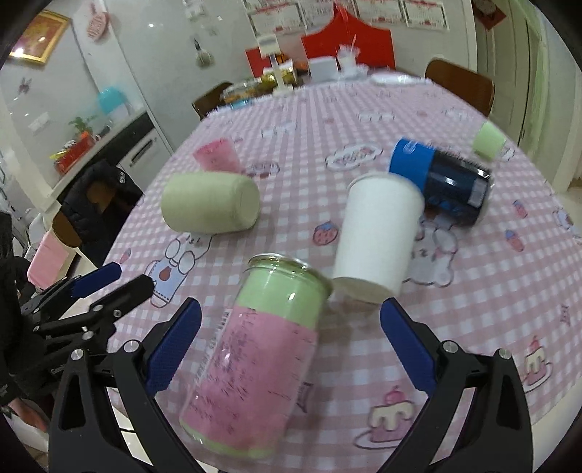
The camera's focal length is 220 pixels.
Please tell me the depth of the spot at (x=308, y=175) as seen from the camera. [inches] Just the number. 12.1
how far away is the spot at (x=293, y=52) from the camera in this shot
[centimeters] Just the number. 88.4
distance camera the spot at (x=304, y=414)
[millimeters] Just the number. 129
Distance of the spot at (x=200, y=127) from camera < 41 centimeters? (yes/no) No
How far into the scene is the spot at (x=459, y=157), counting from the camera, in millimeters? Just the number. 167
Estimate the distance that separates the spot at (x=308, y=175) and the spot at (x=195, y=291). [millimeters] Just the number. 213
